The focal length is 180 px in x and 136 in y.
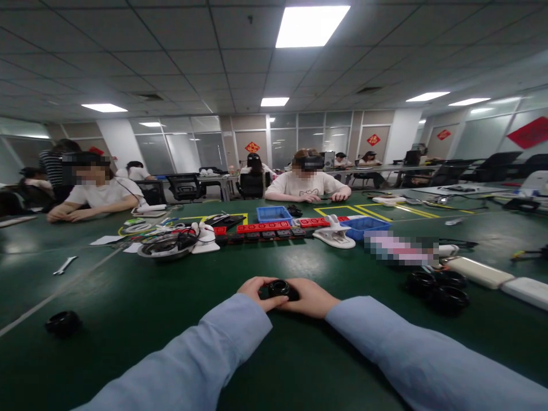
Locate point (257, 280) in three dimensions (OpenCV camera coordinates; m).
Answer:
(-0.032, 0.193, 0.340)

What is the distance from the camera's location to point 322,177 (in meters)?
1.302

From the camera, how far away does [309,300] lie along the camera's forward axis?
0.308 meters

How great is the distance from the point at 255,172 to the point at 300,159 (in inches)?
50.16

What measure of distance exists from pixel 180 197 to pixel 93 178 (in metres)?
1.721

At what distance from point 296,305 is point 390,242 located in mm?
353

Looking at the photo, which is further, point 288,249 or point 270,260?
point 288,249

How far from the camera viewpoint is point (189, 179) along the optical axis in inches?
123.72

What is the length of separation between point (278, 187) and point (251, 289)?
998mm

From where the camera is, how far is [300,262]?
486mm

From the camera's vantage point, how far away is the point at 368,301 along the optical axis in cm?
30.3

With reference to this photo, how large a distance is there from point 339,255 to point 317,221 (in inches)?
7.59

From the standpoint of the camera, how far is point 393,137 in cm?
582.1

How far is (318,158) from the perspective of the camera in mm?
1156

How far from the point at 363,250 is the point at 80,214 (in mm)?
1477

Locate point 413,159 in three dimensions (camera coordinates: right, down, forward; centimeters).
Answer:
(278.7, -122.2, 376.2)

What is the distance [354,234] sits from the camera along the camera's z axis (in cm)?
59.7

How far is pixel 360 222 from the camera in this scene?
69.2 centimetres

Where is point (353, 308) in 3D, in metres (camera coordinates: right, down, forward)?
(0.125, 0.216, 0.285)
